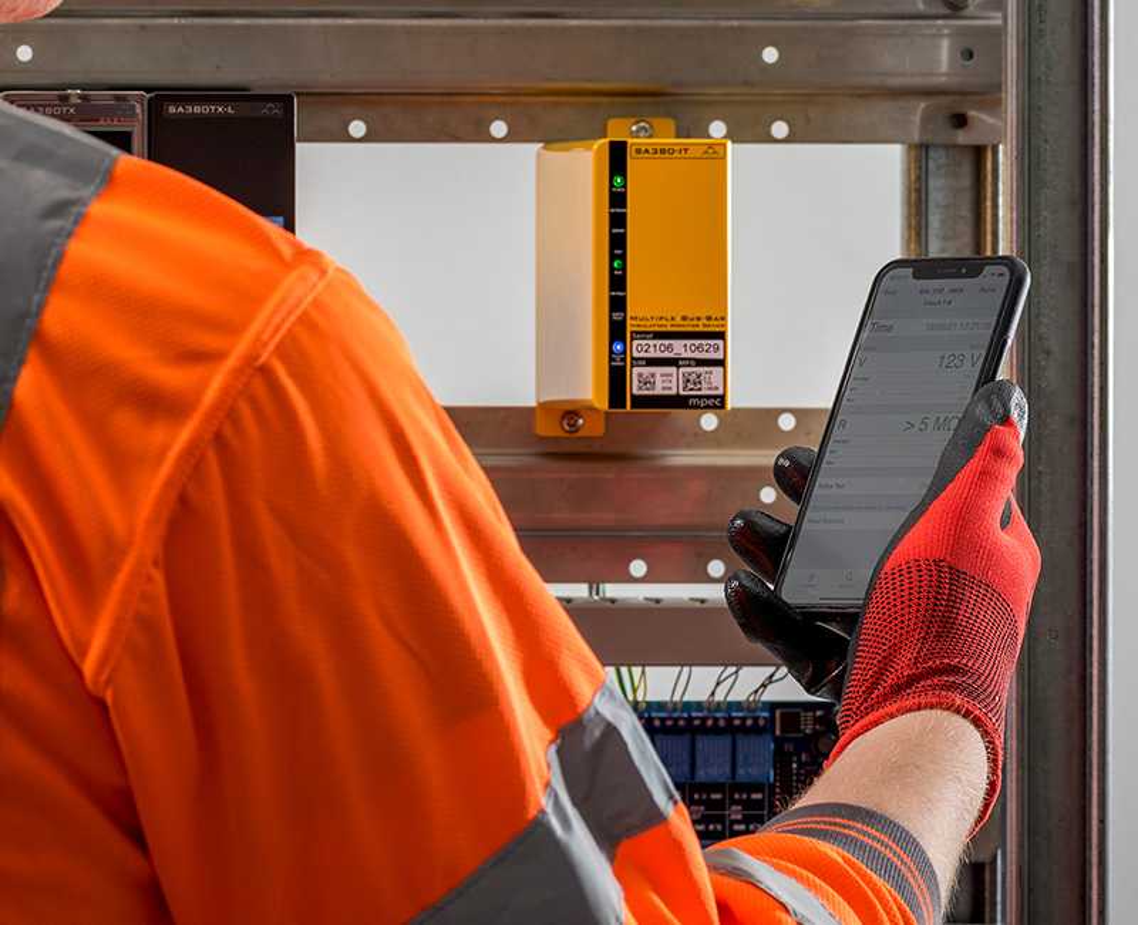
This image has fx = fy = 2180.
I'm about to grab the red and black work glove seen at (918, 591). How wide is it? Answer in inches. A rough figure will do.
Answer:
4 in
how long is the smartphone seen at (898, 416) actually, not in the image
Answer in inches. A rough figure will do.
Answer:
6 in
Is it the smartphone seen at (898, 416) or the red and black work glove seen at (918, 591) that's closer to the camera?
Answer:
the red and black work glove
